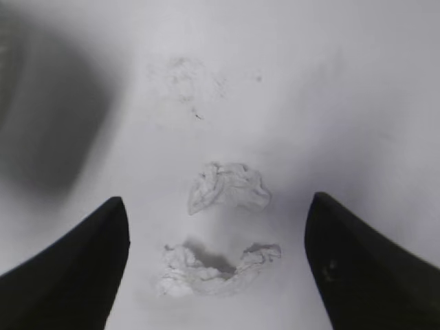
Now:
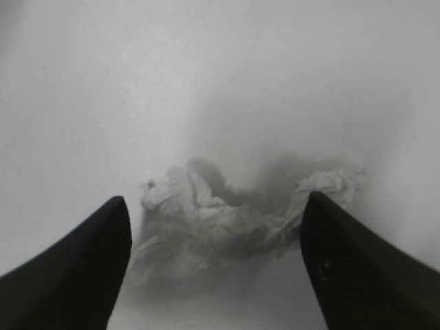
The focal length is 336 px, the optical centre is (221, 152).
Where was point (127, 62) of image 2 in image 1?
[174, 197]
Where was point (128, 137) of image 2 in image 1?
[170, 233]
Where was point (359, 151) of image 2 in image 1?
[287, 253]
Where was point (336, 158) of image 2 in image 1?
[275, 256]
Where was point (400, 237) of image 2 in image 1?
[306, 300]
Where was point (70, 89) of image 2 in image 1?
[145, 207]
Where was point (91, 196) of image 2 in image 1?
[149, 259]
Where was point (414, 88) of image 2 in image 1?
hidden
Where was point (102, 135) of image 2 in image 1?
[157, 230]
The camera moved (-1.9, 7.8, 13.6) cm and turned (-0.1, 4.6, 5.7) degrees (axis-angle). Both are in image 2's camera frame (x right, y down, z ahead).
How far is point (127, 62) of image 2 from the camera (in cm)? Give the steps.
Same point in image 1: (174, 197)
Lens distortion: small
Corrected for the turn = (174, 197) rotated by (0.1, -4.6, -5.7) degrees = (151, 203)
Shift in y = 203 - 62 = 141 px
Pixels from centre = 203 - 152 = 51 px
Depth = (focal length * move down - pixels from centre * move ahead) / shift = (336 * 7.8 - 51 * 13.6) / 141 = (2620.8 - 693.6) / 141 = 1927.2 / 141 = 13.7 cm
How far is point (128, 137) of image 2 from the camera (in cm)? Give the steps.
Same point in image 1: (170, 233)
Lens distortion: small
Corrected for the turn = (170, 233) rotated by (0.1, -4.6, -5.7) degrees = (151, 240)
Shift in y = 240 - 137 = 103 px
Pixels from centre = 240 - 152 = 88 px
Depth = (focal length * move down - pixels from centre * move ahead) / shift = (336 * 7.8 - 88 * 13.6) / 103 = (2620.8 - 1196.8) / 103 = 1424 / 103 = 13.8 cm
